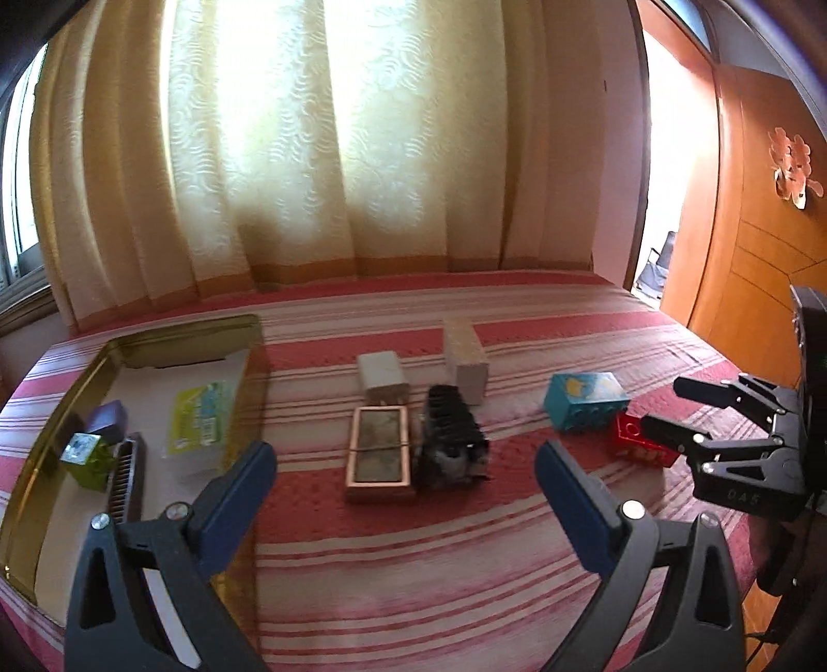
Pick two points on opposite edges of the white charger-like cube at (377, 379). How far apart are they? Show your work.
Real span ≈ 3.5 cm
Endpoints: (360, 383), (404, 375)
Span in the image = sqrt((404 - 360)^2 + (383 - 375)^2) = 45 px
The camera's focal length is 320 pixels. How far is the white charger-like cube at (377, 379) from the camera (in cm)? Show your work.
Depth = focal length * real span / span in the image = 320 * 3.5 / 45 = 24.9 cm
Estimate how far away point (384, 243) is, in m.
0.47
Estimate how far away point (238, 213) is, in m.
0.39
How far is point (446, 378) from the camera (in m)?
0.28
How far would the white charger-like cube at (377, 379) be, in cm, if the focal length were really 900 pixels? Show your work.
Depth = focal length * real span / span in the image = 900 * 3.5 / 45 = 70.0 cm
